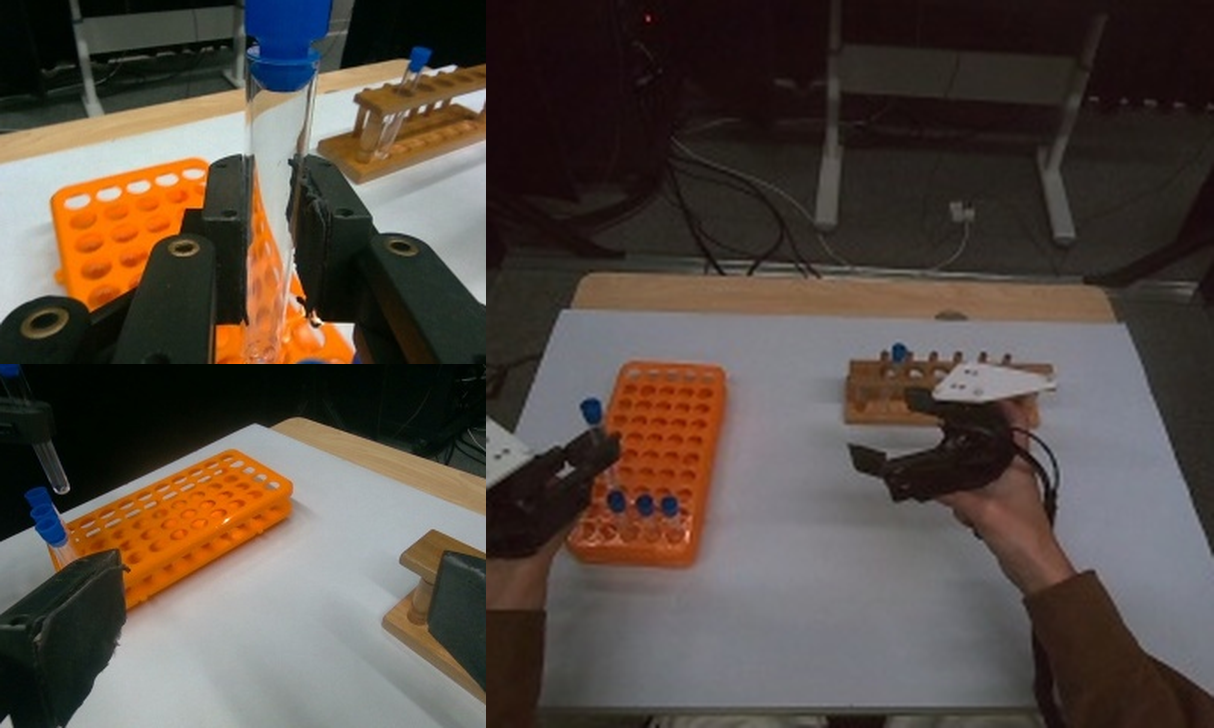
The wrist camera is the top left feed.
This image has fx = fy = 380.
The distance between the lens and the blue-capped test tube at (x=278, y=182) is 2.9 inches.
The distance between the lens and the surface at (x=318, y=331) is 8.1 inches.
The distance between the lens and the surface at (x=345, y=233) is 2.9 inches.
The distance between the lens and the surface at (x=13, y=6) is 53.0 inches.
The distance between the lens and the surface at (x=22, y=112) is 67.1 inches.
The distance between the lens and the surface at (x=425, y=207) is 14.6 inches.
